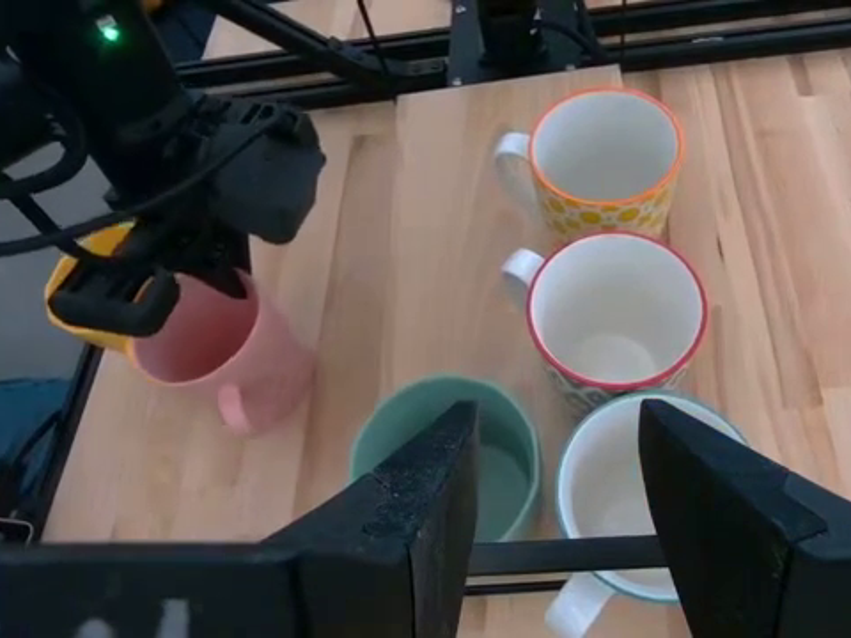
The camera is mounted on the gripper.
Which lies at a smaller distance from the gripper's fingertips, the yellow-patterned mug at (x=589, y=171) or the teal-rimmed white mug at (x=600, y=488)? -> the teal-rimmed white mug
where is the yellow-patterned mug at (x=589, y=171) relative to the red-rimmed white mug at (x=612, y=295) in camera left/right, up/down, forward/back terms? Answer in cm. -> left: 0.8 cm, up: 7.9 cm, forward: 3.3 cm
